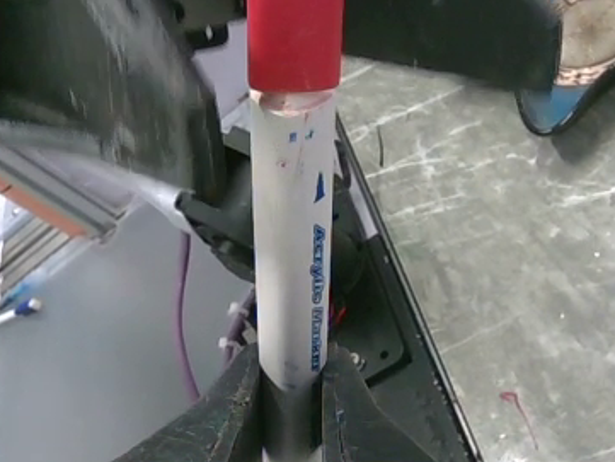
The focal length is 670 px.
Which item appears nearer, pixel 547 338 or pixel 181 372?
pixel 547 338

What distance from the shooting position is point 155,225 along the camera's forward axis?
0.727 metres

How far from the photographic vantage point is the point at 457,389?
0.418 metres

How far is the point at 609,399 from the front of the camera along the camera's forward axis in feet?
1.180

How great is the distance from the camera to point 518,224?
456 mm

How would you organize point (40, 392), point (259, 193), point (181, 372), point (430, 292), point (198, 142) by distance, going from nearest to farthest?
1. point (198, 142)
2. point (259, 193)
3. point (430, 292)
4. point (181, 372)
5. point (40, 392)

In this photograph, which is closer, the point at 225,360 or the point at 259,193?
the point at 259,193

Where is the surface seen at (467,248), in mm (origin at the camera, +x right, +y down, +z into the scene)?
(113, 12, 470)

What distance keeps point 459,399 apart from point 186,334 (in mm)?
280

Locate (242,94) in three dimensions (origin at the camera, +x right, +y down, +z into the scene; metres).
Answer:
(-0.070, -0.147, 0.740)

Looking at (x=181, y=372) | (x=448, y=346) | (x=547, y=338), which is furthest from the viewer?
(x=181, y=372)

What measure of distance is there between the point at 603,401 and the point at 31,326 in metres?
0.640

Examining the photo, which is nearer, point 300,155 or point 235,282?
point 300,155

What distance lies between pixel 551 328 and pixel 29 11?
364 millimetres

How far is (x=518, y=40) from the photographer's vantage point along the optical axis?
4.47 inches

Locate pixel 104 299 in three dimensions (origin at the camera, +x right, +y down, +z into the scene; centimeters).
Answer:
(-21.6, 7.3, 71.4)

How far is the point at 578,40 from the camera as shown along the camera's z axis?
49.7 cm

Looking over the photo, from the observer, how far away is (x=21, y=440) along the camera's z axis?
67.2 centimetres

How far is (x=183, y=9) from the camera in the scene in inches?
6.42

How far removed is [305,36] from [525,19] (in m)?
0.043

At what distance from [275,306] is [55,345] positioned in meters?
0.680

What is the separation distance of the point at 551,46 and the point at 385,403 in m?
0.364

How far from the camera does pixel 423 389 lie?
1.411 feet
